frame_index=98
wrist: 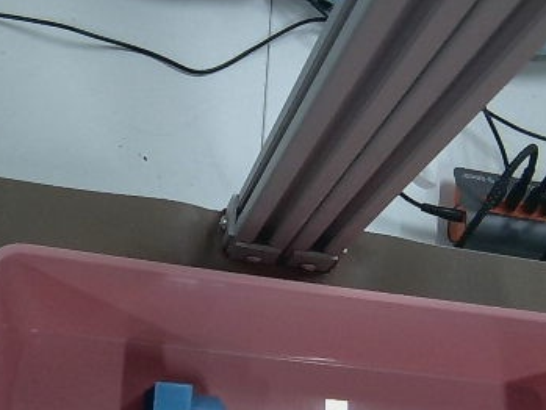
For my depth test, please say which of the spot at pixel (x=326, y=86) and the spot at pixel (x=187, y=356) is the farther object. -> The spot at pixel (x=187, y=356) is more distant.
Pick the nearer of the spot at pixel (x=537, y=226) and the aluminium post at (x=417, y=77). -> The aluminium post at (x=417, y=77) is nearer.
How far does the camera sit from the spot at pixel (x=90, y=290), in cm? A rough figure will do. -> It's 33 cm away.
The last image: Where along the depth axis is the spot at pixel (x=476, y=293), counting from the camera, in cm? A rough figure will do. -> 46 cm from the camera.
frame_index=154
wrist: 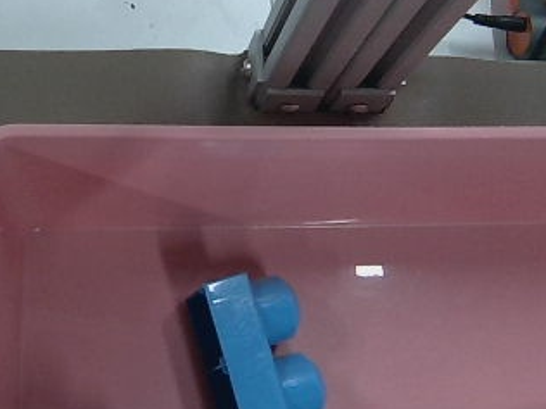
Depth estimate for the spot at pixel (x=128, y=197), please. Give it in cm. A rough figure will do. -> Estimated at 31 cm.
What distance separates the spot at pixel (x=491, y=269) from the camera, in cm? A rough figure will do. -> That's 38 cm.
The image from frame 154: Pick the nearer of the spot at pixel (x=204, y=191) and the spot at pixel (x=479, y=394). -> The spot at pixel (x=204, y=191), I think.
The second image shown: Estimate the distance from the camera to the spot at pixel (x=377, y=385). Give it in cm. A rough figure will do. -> Looks like 36 cm.
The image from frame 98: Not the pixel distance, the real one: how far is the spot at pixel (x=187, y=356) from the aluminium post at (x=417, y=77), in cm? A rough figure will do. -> About 21 cm, straight-line.
